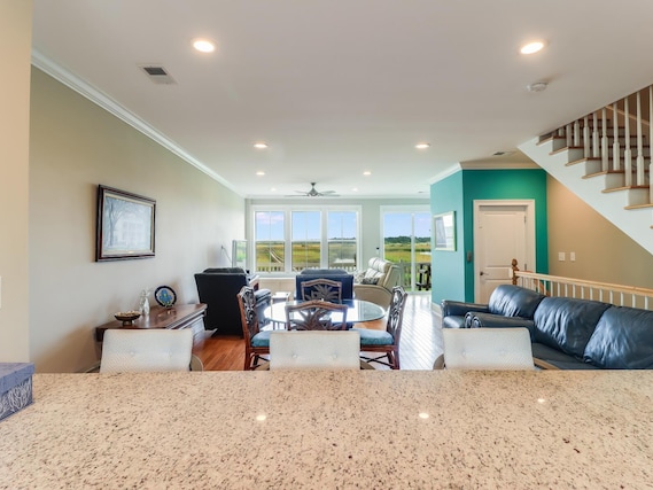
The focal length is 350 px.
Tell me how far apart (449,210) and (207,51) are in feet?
15.7

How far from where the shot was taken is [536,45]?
224 centimetres

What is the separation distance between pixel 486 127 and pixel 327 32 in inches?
96.4

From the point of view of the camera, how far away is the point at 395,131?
388cm

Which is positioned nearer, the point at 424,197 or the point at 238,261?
the point at 238,261

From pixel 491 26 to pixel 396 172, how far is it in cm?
413

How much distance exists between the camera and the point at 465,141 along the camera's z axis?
432cm

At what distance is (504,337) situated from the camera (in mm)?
1480

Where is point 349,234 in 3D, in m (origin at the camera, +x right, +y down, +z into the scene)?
(0.61, -0.28, 9.27)

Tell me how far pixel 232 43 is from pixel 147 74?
0.83 meters

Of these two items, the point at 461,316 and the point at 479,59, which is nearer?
the point at 479,59

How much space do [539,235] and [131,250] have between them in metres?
5.73

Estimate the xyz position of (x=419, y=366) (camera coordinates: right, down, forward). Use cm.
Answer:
(95, 125, 357)

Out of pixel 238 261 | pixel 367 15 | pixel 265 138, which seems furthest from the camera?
pixel 238 261

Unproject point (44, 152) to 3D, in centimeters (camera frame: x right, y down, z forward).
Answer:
(-197, -65, 237)

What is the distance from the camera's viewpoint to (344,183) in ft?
23.7

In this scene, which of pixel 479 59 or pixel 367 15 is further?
pixel 479 59

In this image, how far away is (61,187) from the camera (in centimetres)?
253

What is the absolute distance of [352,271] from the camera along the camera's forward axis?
8.97 meters

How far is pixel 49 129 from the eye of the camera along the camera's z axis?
2416mm

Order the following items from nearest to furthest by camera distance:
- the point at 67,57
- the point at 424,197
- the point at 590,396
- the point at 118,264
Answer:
1. the point at 590,396
2. the point at 67,57
3. the point at 118,264
4. the point at 424,197

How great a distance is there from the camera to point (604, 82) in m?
2.78

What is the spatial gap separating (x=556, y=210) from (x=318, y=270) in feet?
13.3
